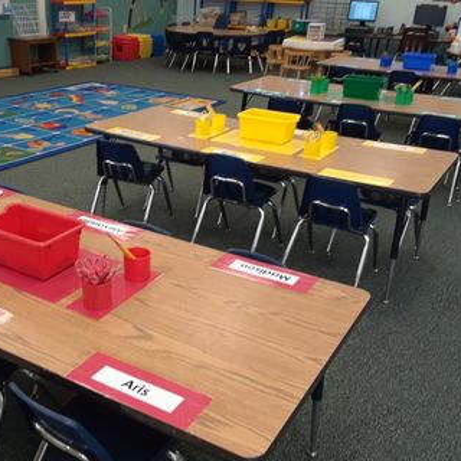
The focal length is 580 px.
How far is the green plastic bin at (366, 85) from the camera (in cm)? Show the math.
Edges: (342, 83), (383, 87)
Physical span ≈ 32.7 cm
Span in pixels = √((383 − 342)² + (87 − 83)²) = 41 px
Distance from the camera = focal length × physical span / span in pixels = 580 × 32.7 / 41 = 462.6 cm
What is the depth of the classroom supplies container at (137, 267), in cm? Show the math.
Edges: (137, 246), (137, 282)
Physical span ≈ 11.7 cm
Span in pixels = 282 − 246 = 36 px
Distance from the camera = focal length × physical span / span in pixels = 580 × 11.7 / 36 = 188.5 cm
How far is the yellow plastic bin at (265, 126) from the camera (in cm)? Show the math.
Edges: (237, 116), (297, 126)
Physical span ≈ 35.8 cm
Span in pixels = √((297 − 237)² + (126 − 116)²) = 61 px
Distance from the camera = focal length × physical span / span in pixels = 580 × 35.8 / 61 = 340.4 cm
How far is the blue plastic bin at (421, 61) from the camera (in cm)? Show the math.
Edges: (402, 61), (435, 62)
Physical span ≈ 33.3 cm
Span in pixels = √((435 − 402)² + (62 − 61)²) = 33 px
Distance from the camera = focal length × physical span / span in pixels = 580 × 33.3 / 33 = 585.3 cm
